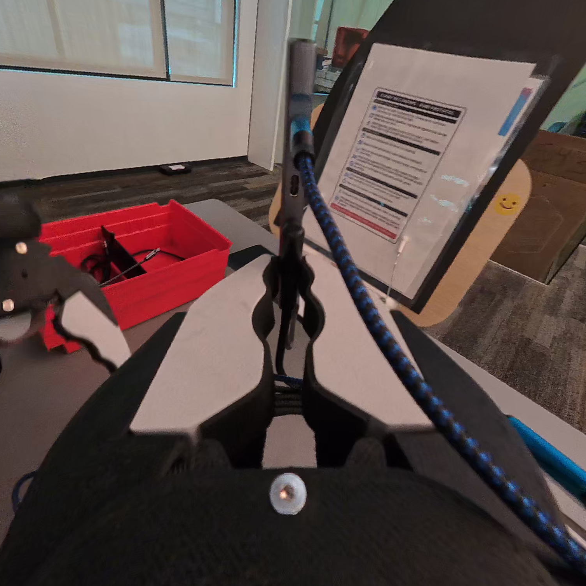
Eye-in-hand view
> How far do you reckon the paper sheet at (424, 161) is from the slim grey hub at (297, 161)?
Roughly 0.368 m.
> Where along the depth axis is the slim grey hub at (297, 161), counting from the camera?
Roughly 0.093 m.
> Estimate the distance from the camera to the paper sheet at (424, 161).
Roughly 0.394 m.
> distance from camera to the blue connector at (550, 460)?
Roughly 0.100 m.
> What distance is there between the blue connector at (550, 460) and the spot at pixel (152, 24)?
Roughly 3.413 m.
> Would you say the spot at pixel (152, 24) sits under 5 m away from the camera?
Yes.
